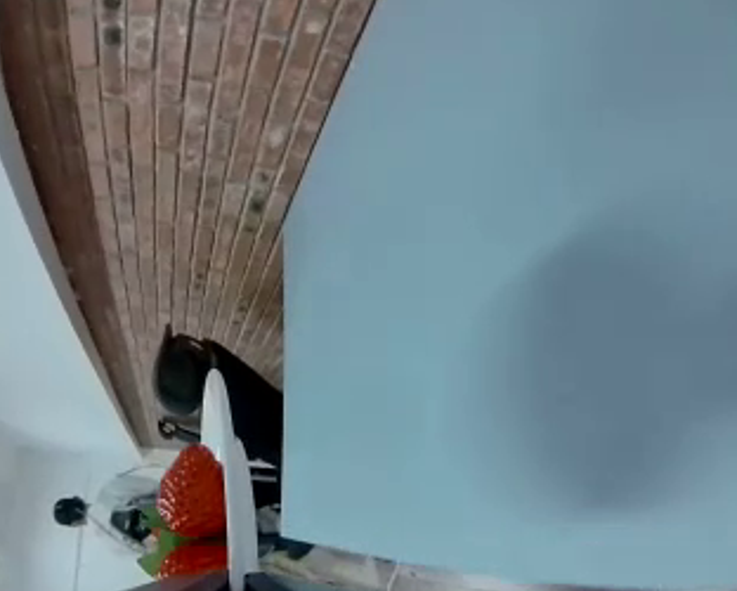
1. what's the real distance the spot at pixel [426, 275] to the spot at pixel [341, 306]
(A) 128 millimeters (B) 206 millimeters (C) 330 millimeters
B
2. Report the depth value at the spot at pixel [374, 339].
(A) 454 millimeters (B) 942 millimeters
A
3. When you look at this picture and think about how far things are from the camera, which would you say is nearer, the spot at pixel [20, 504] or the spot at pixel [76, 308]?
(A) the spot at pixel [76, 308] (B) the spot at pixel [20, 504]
A
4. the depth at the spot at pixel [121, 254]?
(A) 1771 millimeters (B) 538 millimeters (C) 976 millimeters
C
